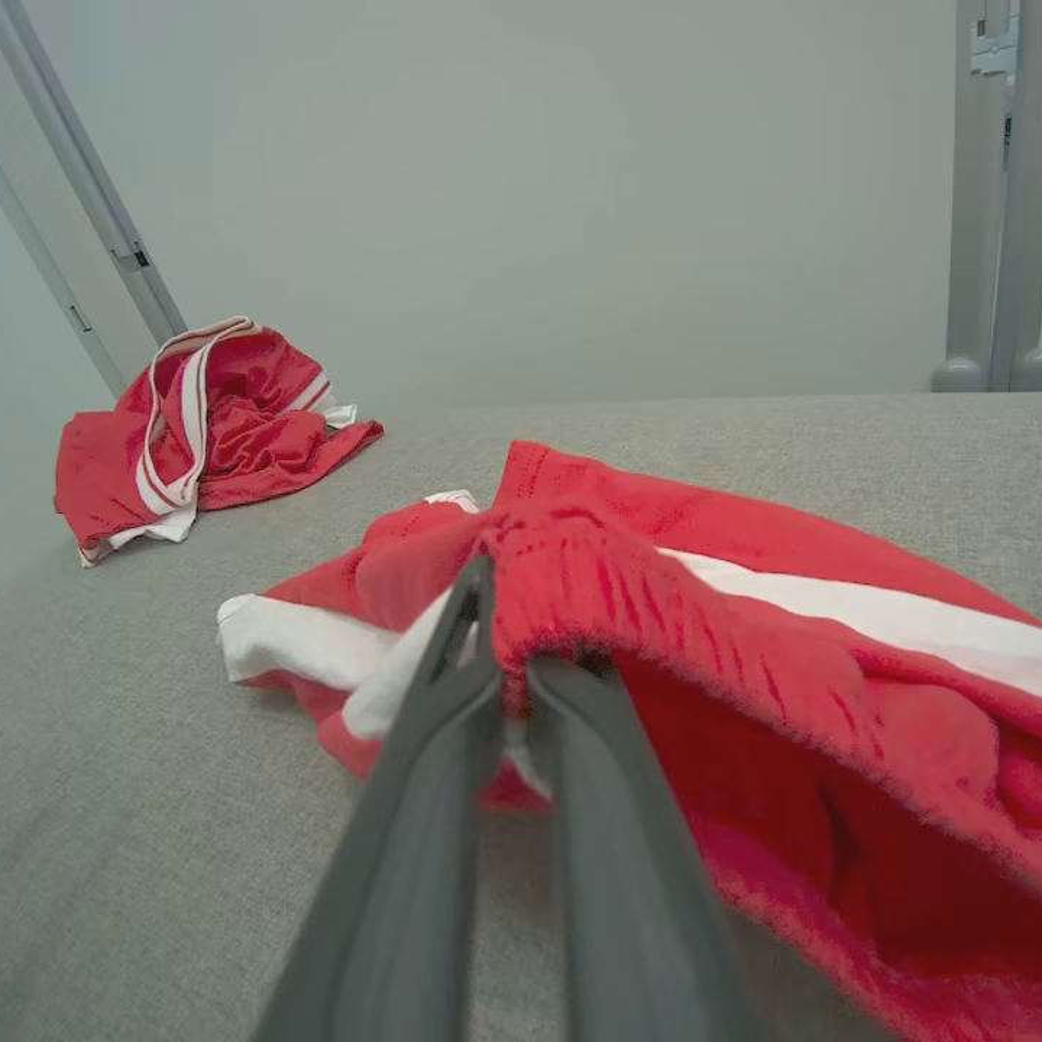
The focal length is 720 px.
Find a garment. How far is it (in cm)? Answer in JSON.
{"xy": [223, 431], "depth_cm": 46.0}
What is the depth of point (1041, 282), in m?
0.54
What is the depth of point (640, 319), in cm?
70.5
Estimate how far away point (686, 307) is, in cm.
67.7
